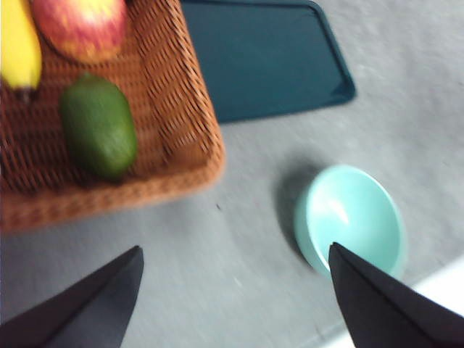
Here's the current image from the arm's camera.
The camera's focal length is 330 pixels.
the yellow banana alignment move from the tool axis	0.164 m to the left, 0.077 m up
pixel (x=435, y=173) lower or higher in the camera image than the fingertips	higher
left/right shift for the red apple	0.122 m to the left
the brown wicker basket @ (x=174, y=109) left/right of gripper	left
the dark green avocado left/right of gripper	left
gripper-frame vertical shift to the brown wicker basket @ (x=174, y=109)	0.020 m up
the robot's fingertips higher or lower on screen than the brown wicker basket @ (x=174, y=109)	lower
